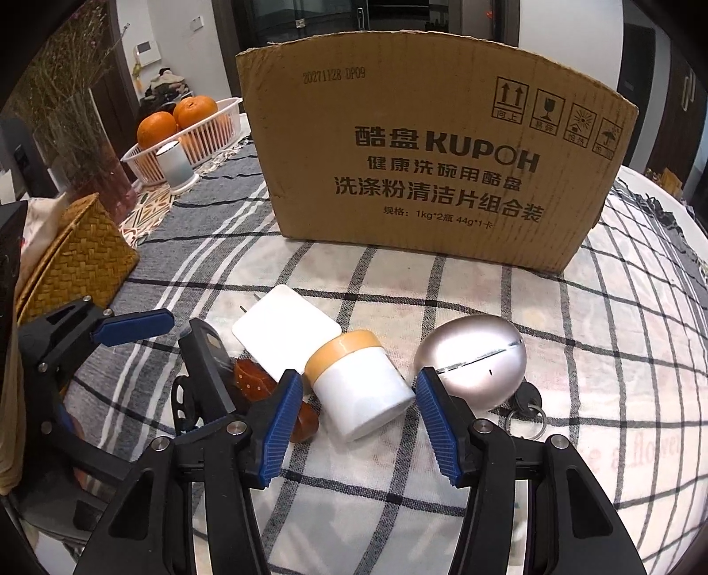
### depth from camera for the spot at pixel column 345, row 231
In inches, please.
~7.6 inches

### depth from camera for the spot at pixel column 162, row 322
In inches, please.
~5.7 inches

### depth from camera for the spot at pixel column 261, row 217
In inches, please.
~9.4 inches

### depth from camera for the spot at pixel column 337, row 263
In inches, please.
~7.8 inches

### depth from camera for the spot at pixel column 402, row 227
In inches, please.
~7.0 inches

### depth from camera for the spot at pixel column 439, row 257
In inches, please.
~7.6 inches

